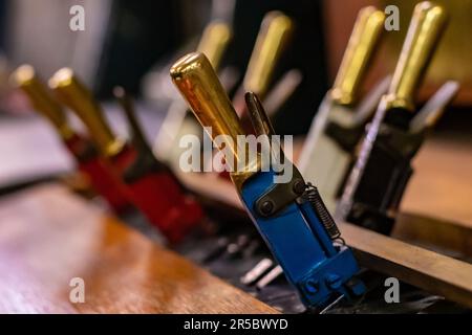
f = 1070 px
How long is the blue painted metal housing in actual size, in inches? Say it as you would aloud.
four inches
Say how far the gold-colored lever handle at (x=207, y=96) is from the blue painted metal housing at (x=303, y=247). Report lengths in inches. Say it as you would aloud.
four inches
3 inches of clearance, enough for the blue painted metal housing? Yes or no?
yes
